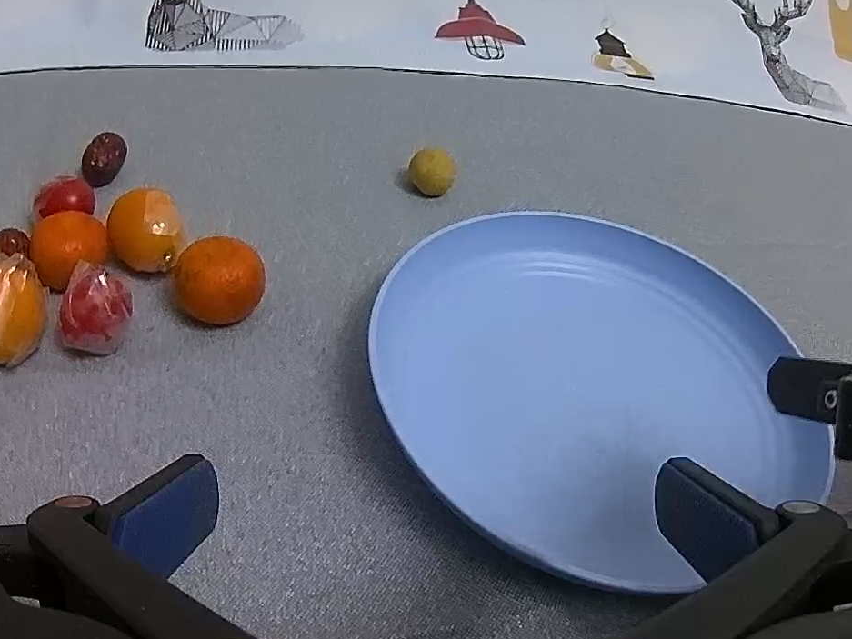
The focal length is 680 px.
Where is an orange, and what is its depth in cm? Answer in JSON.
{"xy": [221, 272], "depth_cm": 26.0}
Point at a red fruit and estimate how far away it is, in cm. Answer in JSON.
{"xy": [64, 194], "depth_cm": 27.9}
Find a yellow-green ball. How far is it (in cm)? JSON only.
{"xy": [433, 169], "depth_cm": 37.3}
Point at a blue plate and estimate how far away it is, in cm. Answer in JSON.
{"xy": [549, 354], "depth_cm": 29.2}
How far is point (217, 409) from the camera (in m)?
0.240
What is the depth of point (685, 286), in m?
0.330
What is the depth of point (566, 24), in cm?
59.3
